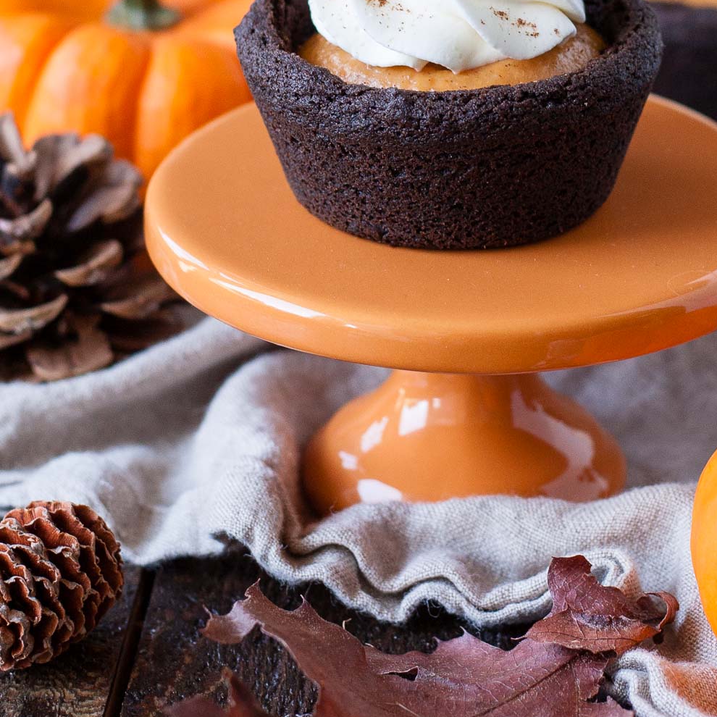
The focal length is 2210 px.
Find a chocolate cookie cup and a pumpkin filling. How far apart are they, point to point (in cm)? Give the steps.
Chocolate cookie cup: at (451, 133), depth ≈ 36.9 cm
Pumpkin filling: at (460, 80), depth ≈ 38.2 cm
Difference across the image ≈ 0.9 cm
Depth difference = 38.2 − 36.9 = 1.3 cm
Straight-line distance = √(difference across the image² + depth difference²) = √(0.9² + 1.3²) = 1.6 cm
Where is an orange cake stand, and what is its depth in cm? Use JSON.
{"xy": [473, 306], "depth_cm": 36.4}
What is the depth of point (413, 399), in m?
0.414
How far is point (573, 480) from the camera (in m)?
0.412
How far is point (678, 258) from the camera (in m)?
0.379
